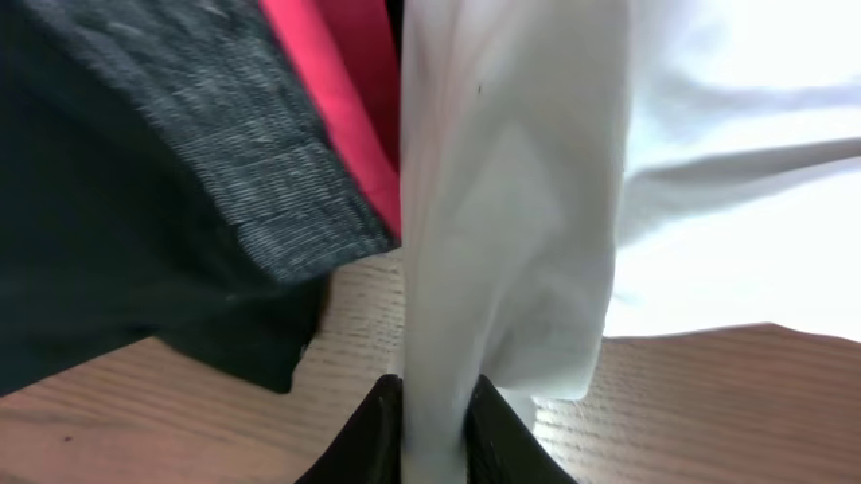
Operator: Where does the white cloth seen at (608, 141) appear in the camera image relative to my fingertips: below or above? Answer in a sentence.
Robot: In the camera image, the white cloth seen at (608, 141) is above the fingertips.
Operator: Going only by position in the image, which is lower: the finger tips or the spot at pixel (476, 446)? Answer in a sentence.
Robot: The spot at pixel (476, 446) is lower in the image.
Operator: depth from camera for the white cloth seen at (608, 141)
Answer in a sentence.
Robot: The depth of the white cloth seen at (608, 141) is 13.2 cm.
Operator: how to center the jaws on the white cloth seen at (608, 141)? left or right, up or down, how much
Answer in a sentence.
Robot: The horizontal and vertical correction to target the white cloth seen at (608, 141) is 5.4 cm right and 4.1 cm up.
